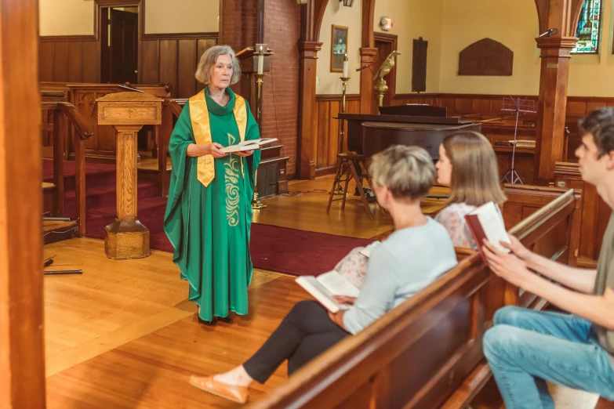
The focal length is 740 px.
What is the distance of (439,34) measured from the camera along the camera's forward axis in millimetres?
15070

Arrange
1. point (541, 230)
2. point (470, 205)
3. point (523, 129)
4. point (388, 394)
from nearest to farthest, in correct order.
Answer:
point (388, 394)
point (470, 205)
point (541, 230)
point (523, 129)

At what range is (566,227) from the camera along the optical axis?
15.2 feet

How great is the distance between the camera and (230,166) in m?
4.25

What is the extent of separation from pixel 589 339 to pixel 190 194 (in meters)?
2.37

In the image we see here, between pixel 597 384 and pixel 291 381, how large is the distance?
4.10 ft

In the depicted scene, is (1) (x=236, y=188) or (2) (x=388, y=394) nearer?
(2) (x=388, y=394)

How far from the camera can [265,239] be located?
6512mm

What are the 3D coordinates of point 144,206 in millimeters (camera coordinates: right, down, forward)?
(-1574, 19, 7129)

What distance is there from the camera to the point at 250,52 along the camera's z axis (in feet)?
23.5

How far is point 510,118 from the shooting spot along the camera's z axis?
533 inches

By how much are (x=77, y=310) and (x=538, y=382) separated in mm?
2847

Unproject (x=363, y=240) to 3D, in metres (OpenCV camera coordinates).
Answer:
(0.50, 0.32, 6.55)

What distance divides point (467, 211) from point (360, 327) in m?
0.75

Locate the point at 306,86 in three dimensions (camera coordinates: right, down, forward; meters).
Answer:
(-0.01, -1.60, 9.99)

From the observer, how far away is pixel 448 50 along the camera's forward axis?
596 inches

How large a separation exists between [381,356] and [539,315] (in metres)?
1.01

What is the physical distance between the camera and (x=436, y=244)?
97.8 inches

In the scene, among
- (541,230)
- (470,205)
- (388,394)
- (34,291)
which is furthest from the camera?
(541,230)

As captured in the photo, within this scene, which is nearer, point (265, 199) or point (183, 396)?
point (183, 396)

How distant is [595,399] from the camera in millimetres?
3373

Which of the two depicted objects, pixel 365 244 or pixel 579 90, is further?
pixel 579 90

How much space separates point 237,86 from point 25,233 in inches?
285
